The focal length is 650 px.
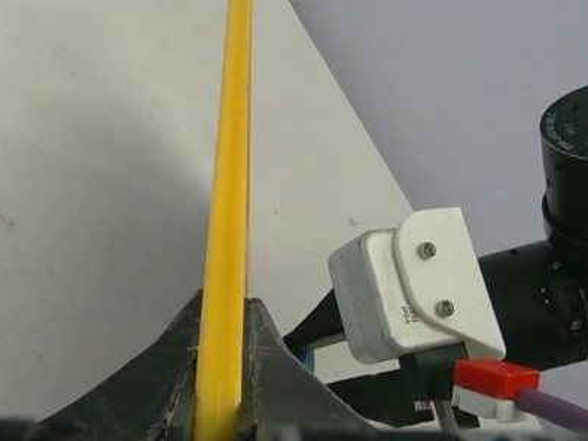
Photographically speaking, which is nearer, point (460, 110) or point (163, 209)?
point (163, 209)

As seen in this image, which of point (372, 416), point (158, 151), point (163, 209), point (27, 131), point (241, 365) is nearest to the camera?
point (241, 365)

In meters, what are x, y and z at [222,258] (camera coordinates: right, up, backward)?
(-0.013, -0.007, -0.111)

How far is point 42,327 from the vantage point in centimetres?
32.5

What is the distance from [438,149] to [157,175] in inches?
18.92

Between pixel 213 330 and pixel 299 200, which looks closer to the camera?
pixel 213 330

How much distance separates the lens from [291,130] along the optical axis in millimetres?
686

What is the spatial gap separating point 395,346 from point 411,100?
70.1 centimetres

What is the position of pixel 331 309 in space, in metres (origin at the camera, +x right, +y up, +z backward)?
(0.017, -0.042, -0.306)

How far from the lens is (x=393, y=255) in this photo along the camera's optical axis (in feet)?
0.700

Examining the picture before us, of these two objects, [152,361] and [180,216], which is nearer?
[152,361]

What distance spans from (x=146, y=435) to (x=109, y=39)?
496 millimetres

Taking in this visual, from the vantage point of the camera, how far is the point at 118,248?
39.8cm

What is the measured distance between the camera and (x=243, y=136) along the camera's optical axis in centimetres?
13.2

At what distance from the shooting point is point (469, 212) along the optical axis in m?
0.833

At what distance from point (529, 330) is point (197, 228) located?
26.3 centimetres

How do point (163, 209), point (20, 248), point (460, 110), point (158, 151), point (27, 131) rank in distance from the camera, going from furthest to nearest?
point (460, 110)
point (158, 151)
point (163, 209)
point (27, 131)
point (20, 248)

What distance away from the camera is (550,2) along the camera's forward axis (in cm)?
76.6

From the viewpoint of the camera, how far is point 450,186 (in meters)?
0.845

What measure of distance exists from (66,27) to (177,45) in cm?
13.5

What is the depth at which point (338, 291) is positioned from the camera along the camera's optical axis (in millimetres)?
225

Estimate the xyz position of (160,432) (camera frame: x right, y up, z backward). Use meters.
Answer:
(-0.015, -0.024, -0.070)

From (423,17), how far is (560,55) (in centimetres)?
17.9
